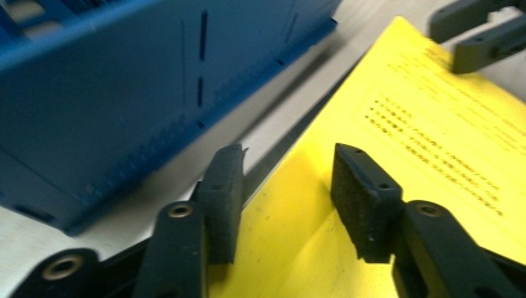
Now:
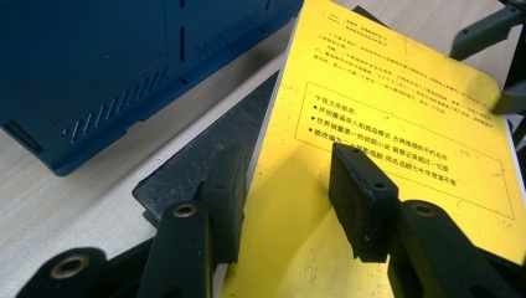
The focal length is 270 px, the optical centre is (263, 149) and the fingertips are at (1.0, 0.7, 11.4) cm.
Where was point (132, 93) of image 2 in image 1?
[147, 147]
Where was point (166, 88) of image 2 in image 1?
[182, 135]
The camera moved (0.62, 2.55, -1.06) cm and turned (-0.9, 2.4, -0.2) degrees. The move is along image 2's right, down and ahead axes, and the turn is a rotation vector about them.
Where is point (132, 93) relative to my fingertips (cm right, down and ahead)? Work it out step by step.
In image 1: (147, 147)
Lens distortion: small
With the camera's turn undone = (147, 147) rotated by (0.9, -2.4, 0.2) degrees = (133, 142)
Shift in y = 142 - 93 = 49 px
Pixels from centre = 142 - 149 = -7 px
Depth = (focal length × move down - pixels from centre × move ahead) / shift = (270 × 2.55 - (-7) × (-1.06)) / 49 = (688.5 - 7.42) / 49 = 681.08 / 49 = 13.9 cm
Right of the camera = (x - centre x) × depth / focal length = (132 - 263) × 13.9 / 270 = -6.7 cm
Down from the camera = (y - centre y) × depth / focal length = (93 - 149) × 13.9 / 270 = -2.9 cm
From the fingertips = (right, down, depth) - fingertips = (-6.7, -2.9, 13.9) - (1.0, 0.7, 11.4) = (-7.7, -3.6, 2.5) cm
Would the fingertips close on that exact spot? no
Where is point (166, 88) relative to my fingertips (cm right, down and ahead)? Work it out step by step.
In image 1: (182, 135)
Lens distortion: small
With the camera's turn undone = (182, 135) rotated by (0.9, -2.4, 0.2) degrees = (169, 130)
Shift in y = 130 - 88 = 42 px
Pixels from centre = 130 - 149 = -19 px
Depth = (focal length × move down - pixels from centre × move ahead) / shift = (270 × 2.55 - (-19) × (-1.06)) / 42 = (688.5 - 20.14) / 42 = 668.36 / 42 = 15.9 cm
Right of the camera = (x - centre x) × depth / focal length = (166 - 263) × 15.9 / 270 = -5.7 cm
Down from the camera = (y - centre y) × depth / focal length = (88 - 149) × 15.9 / 270 = -3.6 cm
From the fingertips = (right, down, depth) - fingertips = (-5.7, -3.6, 15.9) - (1.0, 0.7, 11.4) = (-6.7, -4.3, 4.5) cm
Would the fingertips close on that exact spot? no
